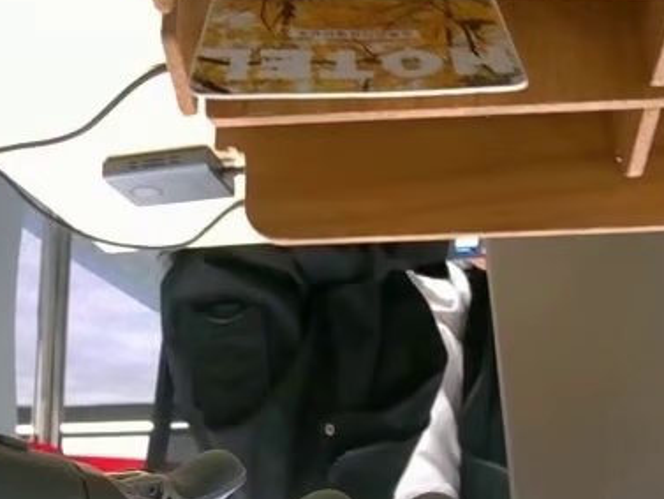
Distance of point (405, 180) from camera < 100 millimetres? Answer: No.
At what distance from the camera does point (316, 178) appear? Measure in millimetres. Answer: 205 millimetres.
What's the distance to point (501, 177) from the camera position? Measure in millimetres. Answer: 203 millimetres.
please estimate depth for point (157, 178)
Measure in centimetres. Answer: 48.3 centimetres.
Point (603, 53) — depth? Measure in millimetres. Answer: 180 millimetres.
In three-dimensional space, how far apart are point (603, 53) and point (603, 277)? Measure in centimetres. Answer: 18.3 centimetres.
